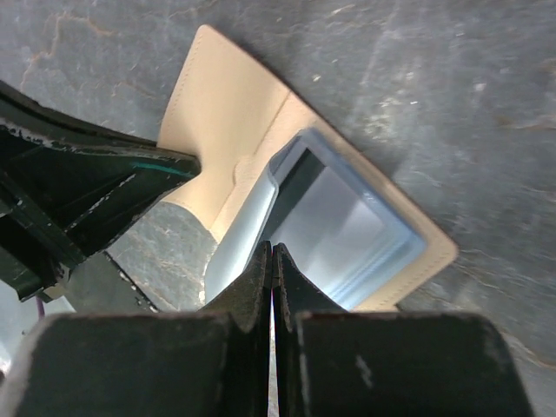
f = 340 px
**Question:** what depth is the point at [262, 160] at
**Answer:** 180 millimeters

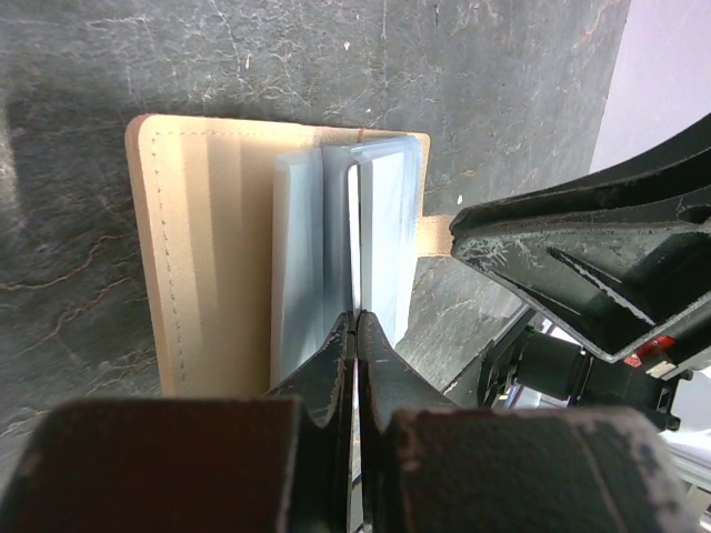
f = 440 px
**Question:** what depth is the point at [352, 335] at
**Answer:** 121 millimeters

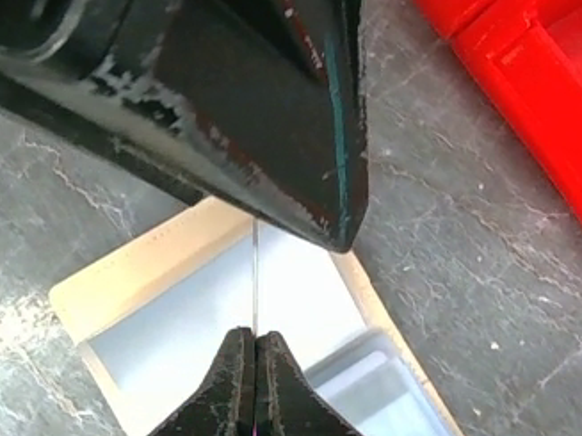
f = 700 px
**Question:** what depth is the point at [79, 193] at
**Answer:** 265 millimeters

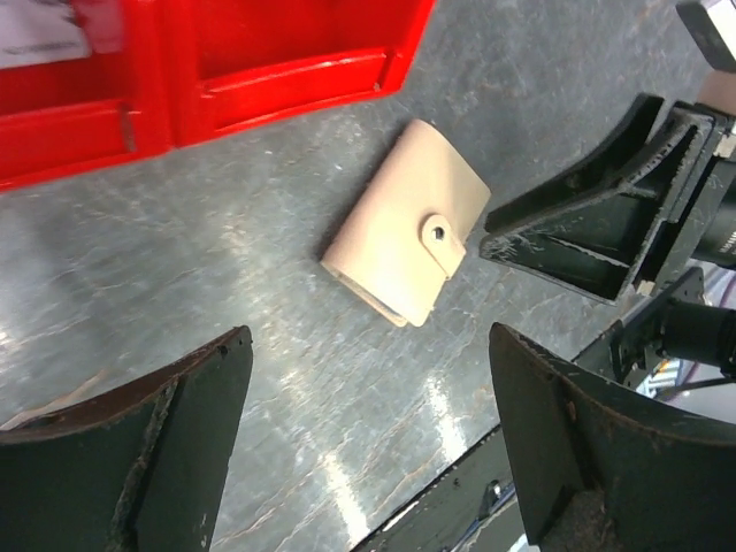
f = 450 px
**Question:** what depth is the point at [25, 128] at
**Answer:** 141 millimeters

